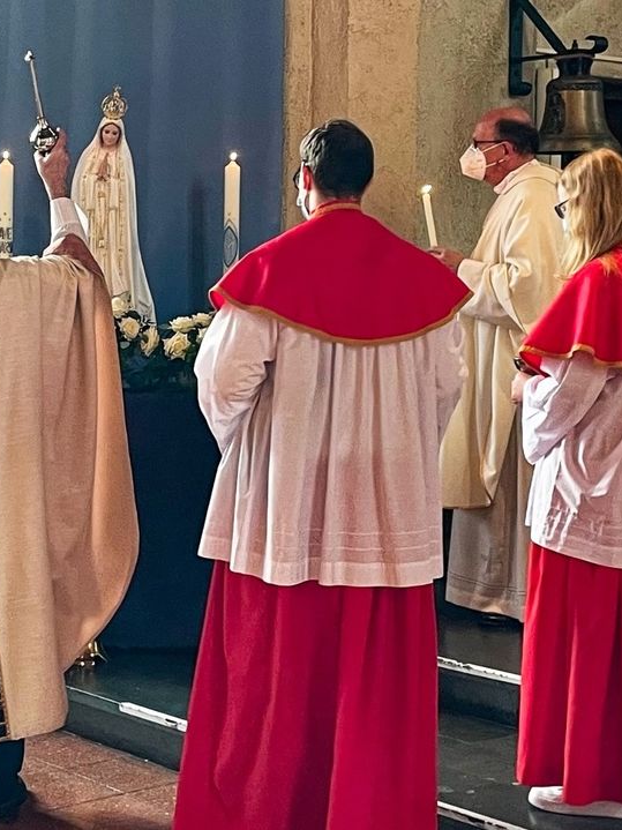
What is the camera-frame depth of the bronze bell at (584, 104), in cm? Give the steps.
Opposite edges: (574, 52), (574, 155)
True size across the view ≈ 37.5 cm
Apparent size = 155 − 52 = 103 px
Focal length ≈ 1680 px
Depth = focal length × true size / apparent size = 1680 × 37.5 / 103 = 611.7 cm
